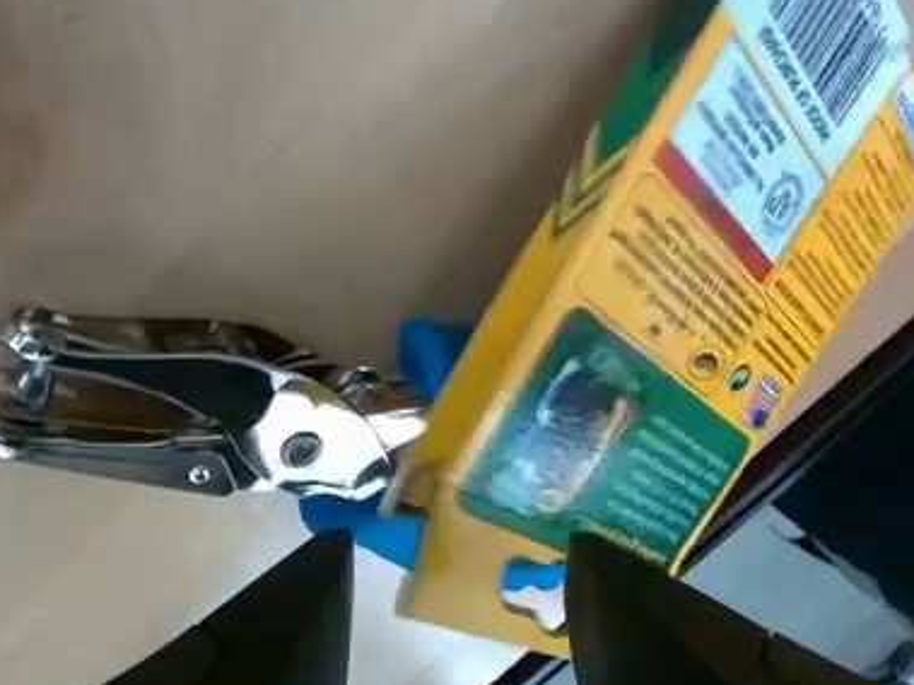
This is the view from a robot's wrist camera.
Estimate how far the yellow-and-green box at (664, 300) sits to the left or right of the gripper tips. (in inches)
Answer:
right by 1.5 in
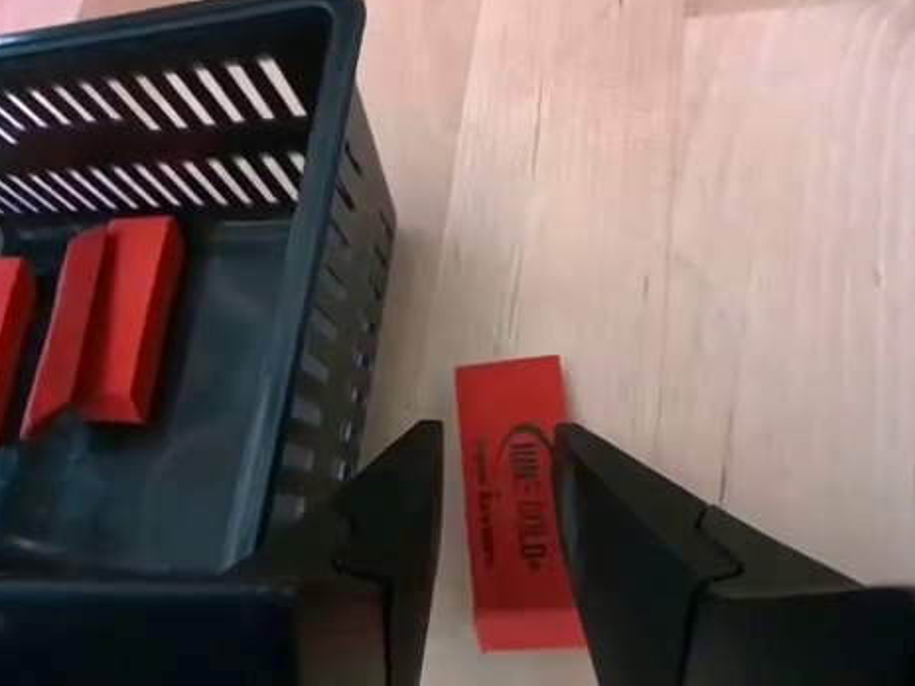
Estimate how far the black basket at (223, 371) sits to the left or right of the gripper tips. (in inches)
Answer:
left by 2.4 in
